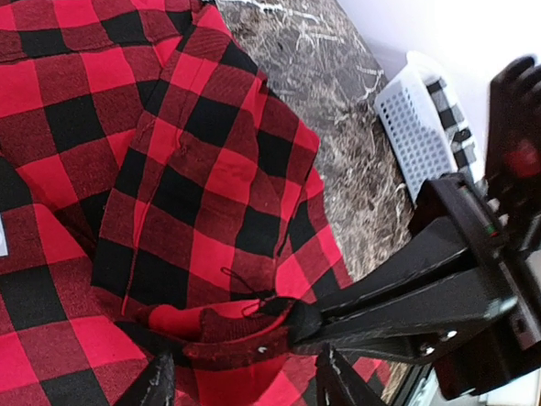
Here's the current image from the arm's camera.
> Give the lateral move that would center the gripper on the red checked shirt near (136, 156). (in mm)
80 left
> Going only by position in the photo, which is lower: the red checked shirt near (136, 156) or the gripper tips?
the gripper tips
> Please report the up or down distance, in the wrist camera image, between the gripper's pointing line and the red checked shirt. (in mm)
23 up
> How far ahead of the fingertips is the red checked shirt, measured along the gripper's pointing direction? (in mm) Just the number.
153
